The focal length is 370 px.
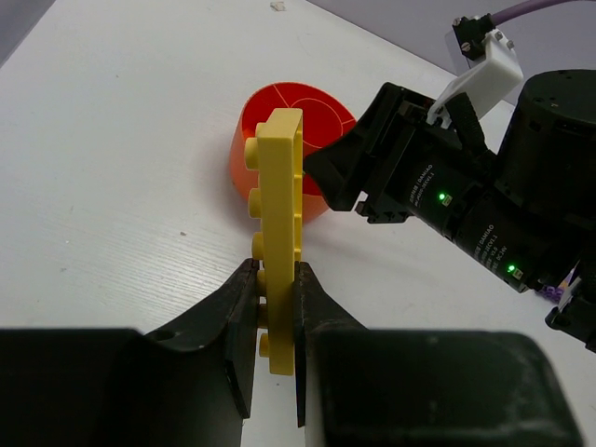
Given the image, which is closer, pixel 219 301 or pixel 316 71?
pixel 219 301

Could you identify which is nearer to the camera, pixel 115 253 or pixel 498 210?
pixel 498 210

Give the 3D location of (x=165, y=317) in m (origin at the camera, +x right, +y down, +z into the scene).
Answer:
(-0.128, 0.092, 0.371)

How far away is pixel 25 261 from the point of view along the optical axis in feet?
1.141

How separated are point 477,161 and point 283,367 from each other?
173mm

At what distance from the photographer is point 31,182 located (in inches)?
14.78

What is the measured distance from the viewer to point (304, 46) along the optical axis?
1.949 ft

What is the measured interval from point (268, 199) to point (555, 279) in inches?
7.47

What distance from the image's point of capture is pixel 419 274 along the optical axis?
501 millimetres

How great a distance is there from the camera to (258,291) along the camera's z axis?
0.415 ft

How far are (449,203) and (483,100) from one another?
2.86 inches

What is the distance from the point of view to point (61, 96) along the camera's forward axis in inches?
16.61

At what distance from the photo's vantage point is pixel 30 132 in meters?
0.394

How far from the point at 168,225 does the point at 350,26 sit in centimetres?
50.2

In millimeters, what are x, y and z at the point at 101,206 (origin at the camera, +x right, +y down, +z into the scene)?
(-204, -23, 391)

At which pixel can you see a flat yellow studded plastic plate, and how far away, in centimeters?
[280, 186], 10.4 centimeters

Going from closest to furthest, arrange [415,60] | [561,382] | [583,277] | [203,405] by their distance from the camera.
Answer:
[203,405]
[583,277]
[561,382]
[415,60]

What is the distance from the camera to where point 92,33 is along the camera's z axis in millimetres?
468
